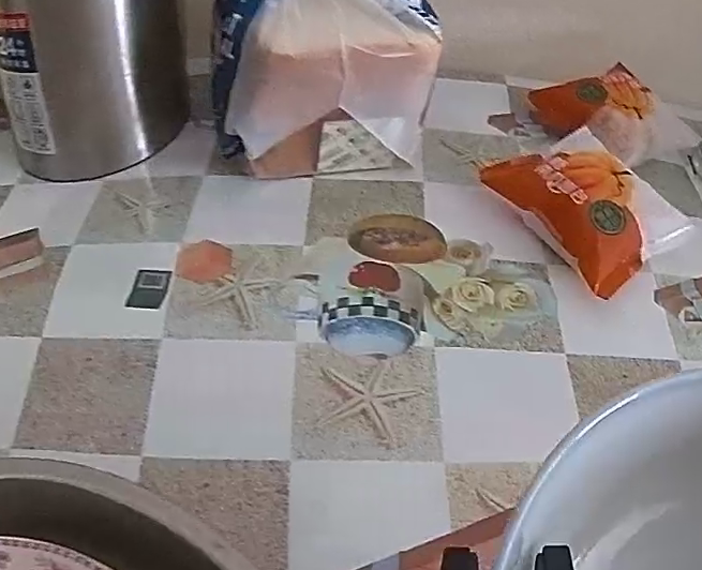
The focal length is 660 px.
**Question:** Camera-to-point (463, 405) range?
Options: 1.85 metres | 0.29 metres | 0.54 metres | 1.00 metres
**Answer:** 0.29 metres

**Question:** distance from camera to point (230, 355)?
Options: 0.07 metres | 0.15 metres | 0.31 metres | 0.03 metres
**Answer:** 0.31 metres

**Question:** Please compute the straight-line distance between point (656, 225) and point (463, 405).
Options: 0.29 metres | 0.05 metres | 0.16 metres | 0.09 metres
**Answer:** 0.16 metres

**Question:** Pick the nearer of point (92, 237) and point (138, 456).
Options: point (138, 456) | point (92, 237)
**Answer:** point (138, 456)

**Question:** So how far is point (138, 456) from point (391, 381)?
Options: 0.01 metres | 0.06 metres | 0.12 metres | 0.03 metres
**Answer:** 0.12 metres

**Question:** Distance between point (230, 355) and point (92, 237) please
Options: 0.22 metres | 0.12 metres
**Answer:** 0.12 metres

**Question:** Give me the depth of point (391, 381).
Options: 0.30 metres | 0.18 metres
**Answer:** 0.30 metres

**Question:** does the camera sit more than 0.2 metres from point (23, 206)
Options: No | Yes
**Answer:** Yes

